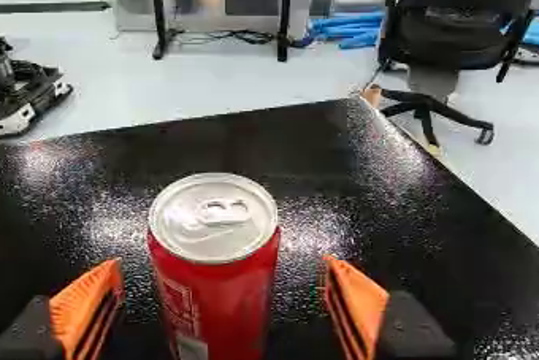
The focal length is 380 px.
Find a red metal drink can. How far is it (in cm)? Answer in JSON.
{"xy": [238, 297], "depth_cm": 15.7}
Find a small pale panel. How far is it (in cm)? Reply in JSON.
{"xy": [194, 356], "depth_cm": 18.6}
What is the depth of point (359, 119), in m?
0.42
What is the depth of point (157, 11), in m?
2.61
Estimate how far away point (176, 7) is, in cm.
282.6
